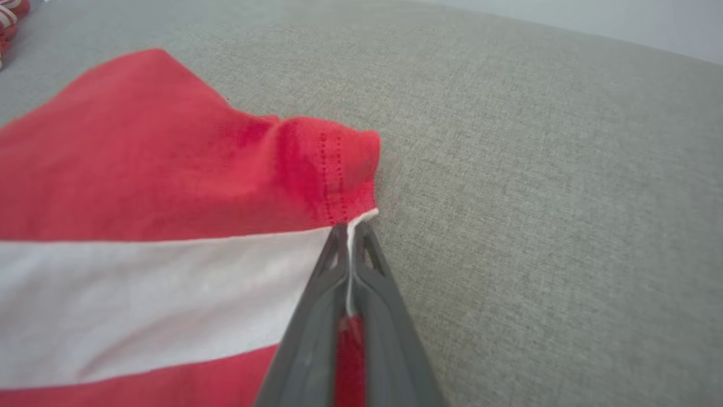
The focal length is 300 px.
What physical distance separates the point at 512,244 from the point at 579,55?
0.143m

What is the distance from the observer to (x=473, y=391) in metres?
0.084

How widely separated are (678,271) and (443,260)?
0.082 metres

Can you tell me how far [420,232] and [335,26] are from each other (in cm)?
17.4

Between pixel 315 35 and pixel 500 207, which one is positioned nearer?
pixel 500 207

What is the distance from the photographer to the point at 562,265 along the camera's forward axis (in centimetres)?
10.2

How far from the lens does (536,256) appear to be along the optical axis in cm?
10.5

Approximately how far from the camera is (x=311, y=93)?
0.552ft

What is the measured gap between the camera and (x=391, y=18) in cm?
21.9

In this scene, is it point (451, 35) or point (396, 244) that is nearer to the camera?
point (396, 244)

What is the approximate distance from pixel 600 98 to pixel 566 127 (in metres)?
0.033

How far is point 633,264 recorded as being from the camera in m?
0.099

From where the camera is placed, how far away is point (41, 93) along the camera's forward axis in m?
0.205

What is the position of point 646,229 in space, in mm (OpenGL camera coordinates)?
(108, -10, -106)

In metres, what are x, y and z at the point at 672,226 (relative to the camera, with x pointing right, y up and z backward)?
(0.118, -0.008, -0.106)

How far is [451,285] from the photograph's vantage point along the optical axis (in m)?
0.102

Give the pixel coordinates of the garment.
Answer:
[158, 224]

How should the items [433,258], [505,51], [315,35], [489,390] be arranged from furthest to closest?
[315,35] → [505,51] → [433,258] → [489,390]
